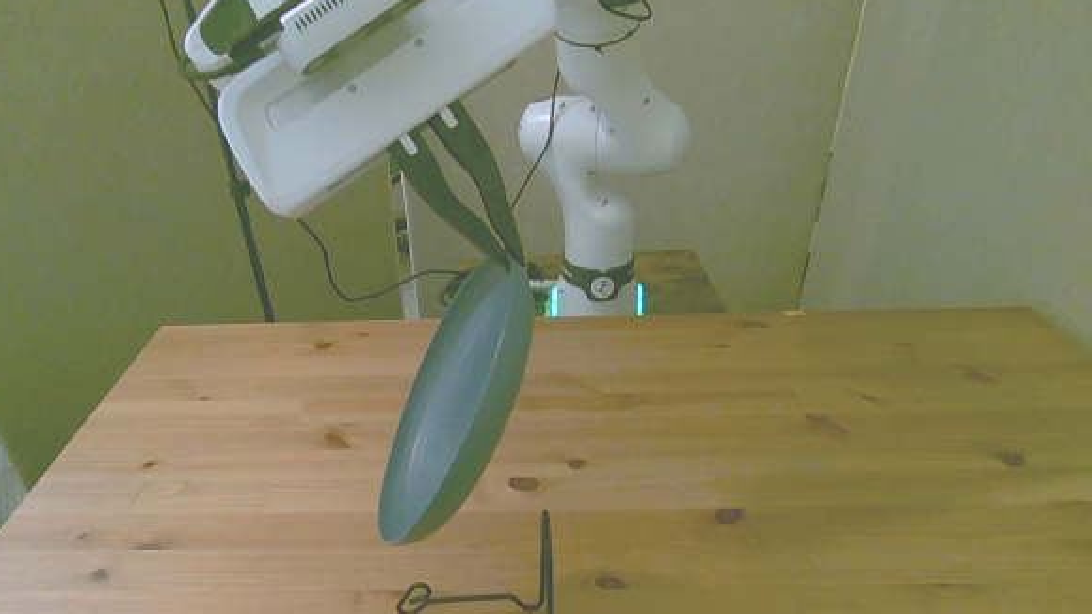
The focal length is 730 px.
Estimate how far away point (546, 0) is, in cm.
40.8
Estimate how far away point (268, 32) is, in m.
0.395
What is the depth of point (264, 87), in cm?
40.3
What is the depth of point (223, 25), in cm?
38.4
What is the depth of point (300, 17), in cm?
39.9
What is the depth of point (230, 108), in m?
0.397
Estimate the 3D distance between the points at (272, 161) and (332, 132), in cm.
3.7
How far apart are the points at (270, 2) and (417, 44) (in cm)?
7.9
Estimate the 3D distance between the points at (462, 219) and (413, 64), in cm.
8.8
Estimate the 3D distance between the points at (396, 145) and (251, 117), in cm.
8.0
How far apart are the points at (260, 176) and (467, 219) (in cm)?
11.8
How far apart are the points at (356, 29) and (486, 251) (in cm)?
14.1
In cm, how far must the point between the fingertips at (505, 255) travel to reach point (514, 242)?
1.4
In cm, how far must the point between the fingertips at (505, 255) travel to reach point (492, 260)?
1.5
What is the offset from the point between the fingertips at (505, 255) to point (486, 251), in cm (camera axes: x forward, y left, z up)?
-1.2, 1.1, 0.0
